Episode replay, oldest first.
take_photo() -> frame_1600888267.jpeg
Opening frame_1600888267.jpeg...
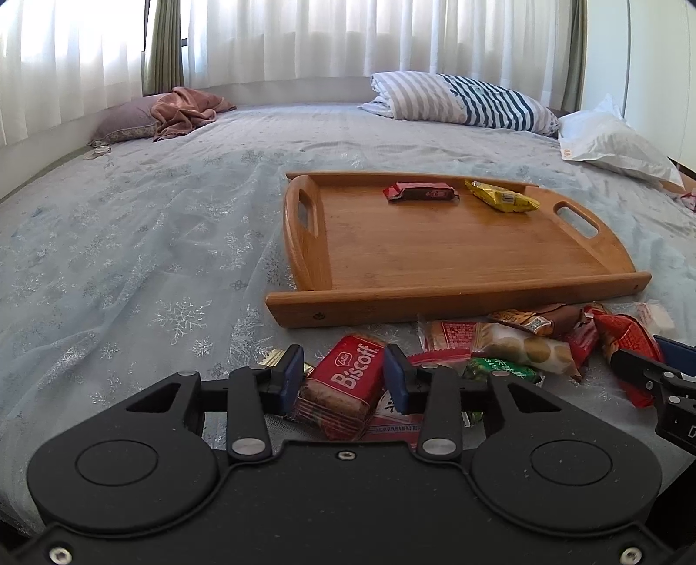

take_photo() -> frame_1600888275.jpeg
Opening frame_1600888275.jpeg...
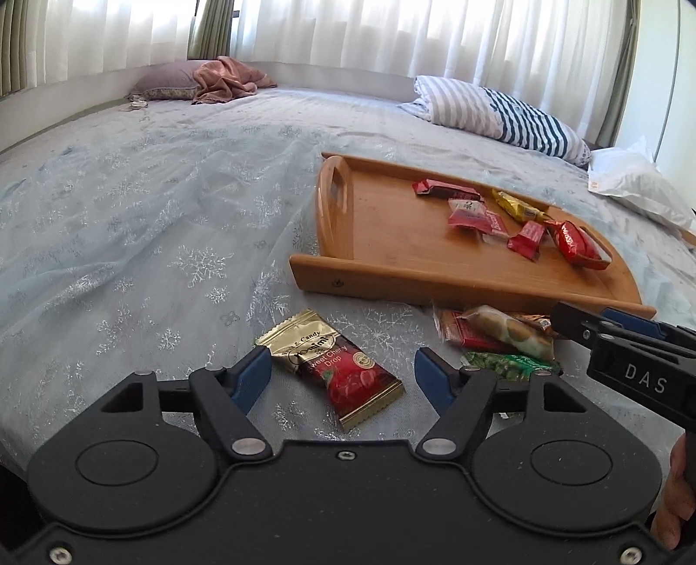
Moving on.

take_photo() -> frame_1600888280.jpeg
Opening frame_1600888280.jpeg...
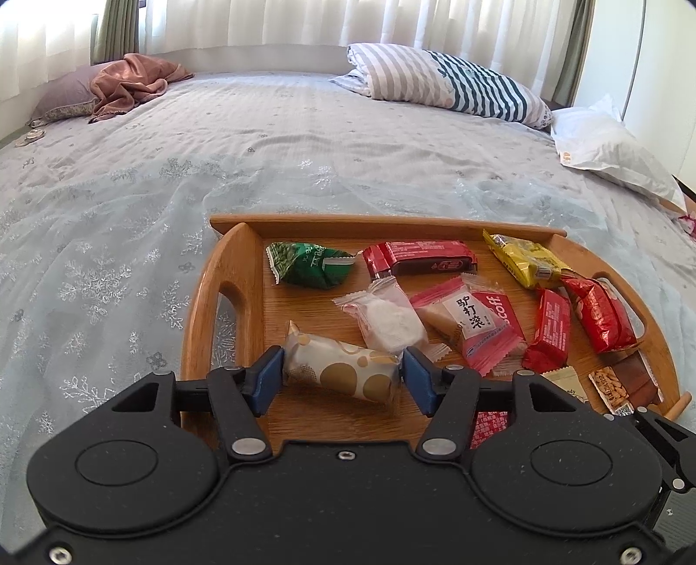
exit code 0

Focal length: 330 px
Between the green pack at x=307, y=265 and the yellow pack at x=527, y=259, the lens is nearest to the green pack.
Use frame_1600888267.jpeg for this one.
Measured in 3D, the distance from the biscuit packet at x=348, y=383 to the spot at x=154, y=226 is 11.1 inches.
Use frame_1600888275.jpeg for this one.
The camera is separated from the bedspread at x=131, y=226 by 8.8 inches.
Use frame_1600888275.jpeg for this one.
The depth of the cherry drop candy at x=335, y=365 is 6.0 inches.
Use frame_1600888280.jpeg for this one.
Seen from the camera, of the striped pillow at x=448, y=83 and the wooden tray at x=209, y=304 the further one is the striped pillow.
